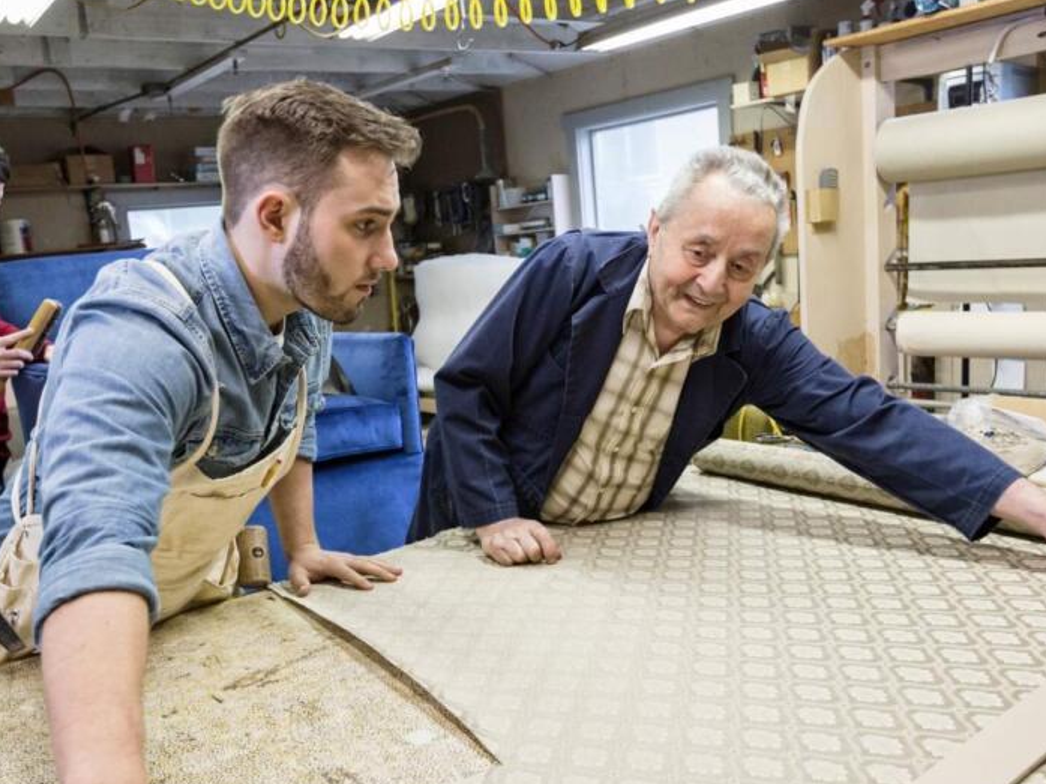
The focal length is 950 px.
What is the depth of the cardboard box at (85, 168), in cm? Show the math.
Edges: (63, 170), (114, 167)
True span: about 37.4 cm
Span in pixels = sqrt((114 - 63)^2 + (170 - 167)^2) = 51 px
Distance = focal length * true span / span in pixels = 950 * 37.4 / 51 = 696.7 cm
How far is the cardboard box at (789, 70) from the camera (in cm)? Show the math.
Edges: (759, 70), (814, 70)
True span: about 25.6 cm
Span in pixels = 814 - 759 = 55 px
Distance = focal length * true span / span in pixels = 950 * 25.6 / 55 = 442.2 cm
